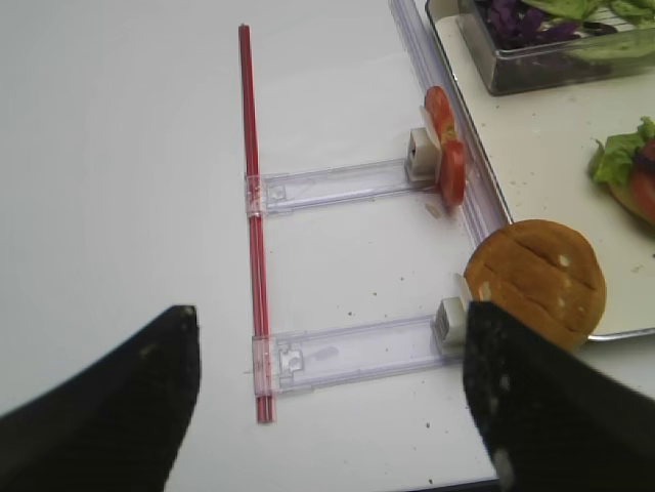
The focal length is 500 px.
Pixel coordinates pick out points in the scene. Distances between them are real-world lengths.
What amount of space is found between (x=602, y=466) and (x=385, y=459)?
0.256m

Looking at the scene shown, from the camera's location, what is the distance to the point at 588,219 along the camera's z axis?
0.373 m

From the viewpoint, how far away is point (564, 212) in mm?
378

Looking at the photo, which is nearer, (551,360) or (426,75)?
(551,360)

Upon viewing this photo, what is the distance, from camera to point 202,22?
54.1 cm

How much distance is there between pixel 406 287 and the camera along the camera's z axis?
0.356 meters

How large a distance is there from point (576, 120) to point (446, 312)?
23.6cm

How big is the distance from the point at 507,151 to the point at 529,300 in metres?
0.162

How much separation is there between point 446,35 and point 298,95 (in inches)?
6.39

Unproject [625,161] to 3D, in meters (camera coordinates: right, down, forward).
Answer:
(0.216, -0.044, 0.368)

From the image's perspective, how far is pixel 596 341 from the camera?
12.32 inches

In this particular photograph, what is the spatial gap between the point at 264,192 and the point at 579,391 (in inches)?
13.71

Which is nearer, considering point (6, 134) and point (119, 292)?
point (119, 292)

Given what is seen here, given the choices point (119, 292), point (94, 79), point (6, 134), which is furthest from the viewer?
point (94, 79)

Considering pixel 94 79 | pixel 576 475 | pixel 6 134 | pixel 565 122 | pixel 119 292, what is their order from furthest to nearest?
pixel 94 79 → pixel 6 134 → pixel 565 122 → pixel 119 292 → pixel 576 475

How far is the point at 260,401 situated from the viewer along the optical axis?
12.58 inches

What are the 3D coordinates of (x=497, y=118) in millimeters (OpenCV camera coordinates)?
(146, -90, 435)

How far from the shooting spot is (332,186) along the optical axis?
1.341 feet

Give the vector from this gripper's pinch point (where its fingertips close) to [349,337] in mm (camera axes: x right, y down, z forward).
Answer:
(13, 50, 217)

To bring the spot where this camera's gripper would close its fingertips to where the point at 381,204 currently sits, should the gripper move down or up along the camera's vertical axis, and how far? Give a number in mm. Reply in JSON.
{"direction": "up", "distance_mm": 42}

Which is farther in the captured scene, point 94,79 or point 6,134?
point 94,79

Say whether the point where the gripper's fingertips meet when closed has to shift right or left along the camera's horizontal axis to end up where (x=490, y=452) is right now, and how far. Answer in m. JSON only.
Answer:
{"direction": "right", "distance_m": 0.033}

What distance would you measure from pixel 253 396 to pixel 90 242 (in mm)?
182

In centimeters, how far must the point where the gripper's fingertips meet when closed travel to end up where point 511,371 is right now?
4.3

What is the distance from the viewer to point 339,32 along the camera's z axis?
1.692 ft

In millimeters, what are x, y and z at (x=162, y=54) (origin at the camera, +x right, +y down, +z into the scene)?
(-169, -171, 514)

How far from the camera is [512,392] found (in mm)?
94
